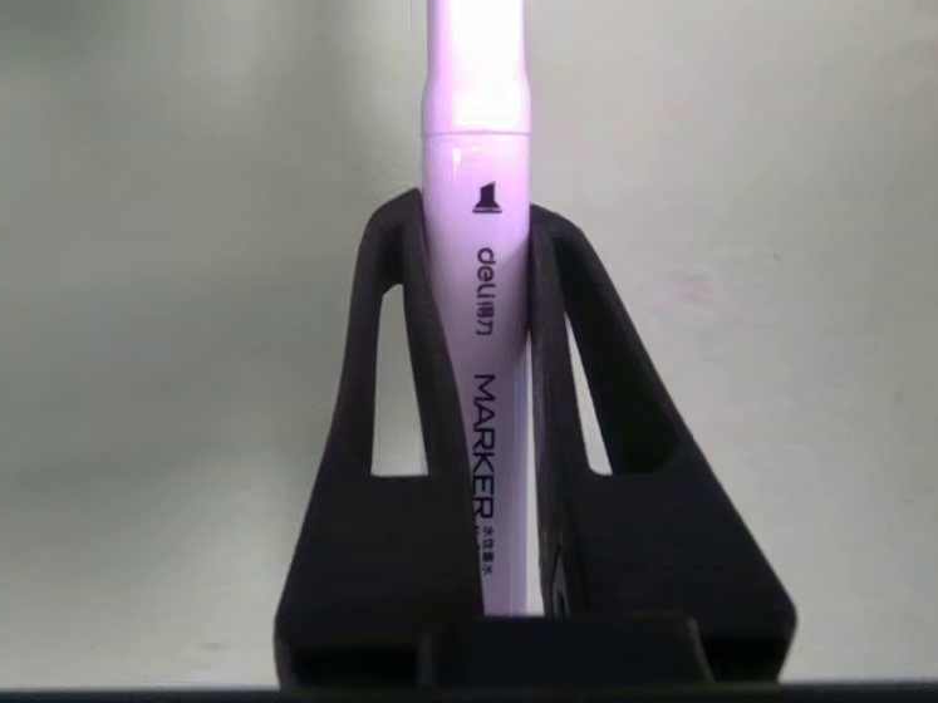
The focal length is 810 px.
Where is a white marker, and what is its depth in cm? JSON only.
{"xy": [476, 92], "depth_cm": 12.6}
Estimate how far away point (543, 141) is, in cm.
18.5
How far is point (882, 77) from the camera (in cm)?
18.4
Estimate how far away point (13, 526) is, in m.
0.189
